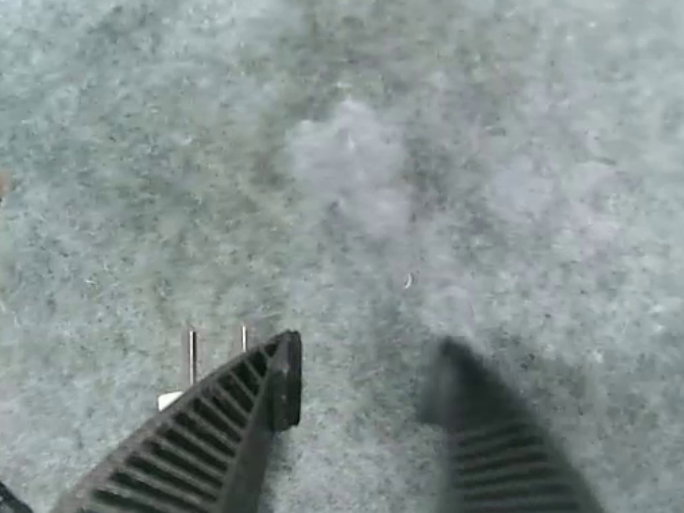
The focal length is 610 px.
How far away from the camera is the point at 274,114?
14.6 cm

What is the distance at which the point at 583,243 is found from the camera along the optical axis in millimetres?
133

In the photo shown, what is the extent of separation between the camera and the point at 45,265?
0.153 m

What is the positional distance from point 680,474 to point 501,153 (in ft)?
0.257

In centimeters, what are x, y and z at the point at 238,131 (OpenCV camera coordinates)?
(-2.5, -3.0, 14.7)

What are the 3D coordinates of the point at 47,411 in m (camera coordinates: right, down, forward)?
(-0.072, 0.038, 0.152)

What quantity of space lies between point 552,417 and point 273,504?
66mm

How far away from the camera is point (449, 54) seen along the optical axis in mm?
139

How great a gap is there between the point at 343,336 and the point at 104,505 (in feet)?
0.225

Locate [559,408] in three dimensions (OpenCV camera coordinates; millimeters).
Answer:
(47, 33, 133)

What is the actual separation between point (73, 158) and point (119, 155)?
0.012 m

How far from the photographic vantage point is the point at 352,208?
0.465 ft

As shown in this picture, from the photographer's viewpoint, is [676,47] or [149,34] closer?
[676,47]

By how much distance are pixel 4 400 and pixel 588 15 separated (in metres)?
0.166

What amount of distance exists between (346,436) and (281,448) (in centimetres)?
1.6

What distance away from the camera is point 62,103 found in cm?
15.5

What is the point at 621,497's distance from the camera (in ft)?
0.426

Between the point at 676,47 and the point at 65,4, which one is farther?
the point at 65,4

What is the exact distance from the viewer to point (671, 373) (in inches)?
5.09

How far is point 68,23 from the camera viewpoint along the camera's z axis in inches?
6.13
